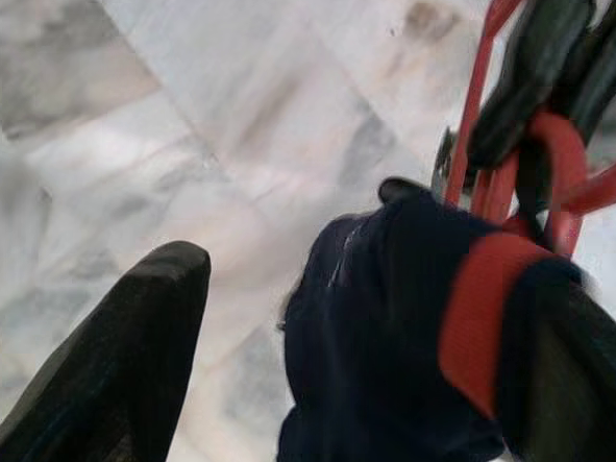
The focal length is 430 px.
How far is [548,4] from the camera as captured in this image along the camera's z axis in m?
0.152

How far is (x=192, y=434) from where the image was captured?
777 mm

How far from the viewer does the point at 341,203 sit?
832 millimetres

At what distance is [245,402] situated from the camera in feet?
2.590

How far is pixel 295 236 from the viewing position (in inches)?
32.31

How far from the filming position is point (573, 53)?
6.10 inches

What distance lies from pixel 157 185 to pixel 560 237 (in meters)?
0.779

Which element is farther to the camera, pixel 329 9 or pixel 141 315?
pixel 329 9

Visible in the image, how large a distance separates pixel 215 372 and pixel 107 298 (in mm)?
775

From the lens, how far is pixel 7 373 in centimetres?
78.1

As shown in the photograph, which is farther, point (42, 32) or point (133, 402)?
point (42, 32)

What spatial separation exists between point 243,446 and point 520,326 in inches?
32.43

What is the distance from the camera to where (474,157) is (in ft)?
0.585

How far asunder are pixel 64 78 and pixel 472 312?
977mm

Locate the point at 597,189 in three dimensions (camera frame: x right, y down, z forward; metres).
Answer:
(0.084, -0.012, 0.121)

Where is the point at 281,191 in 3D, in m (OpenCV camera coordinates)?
(-0.051, -0.078, 0.829)

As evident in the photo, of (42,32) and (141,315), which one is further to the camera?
(42,32)
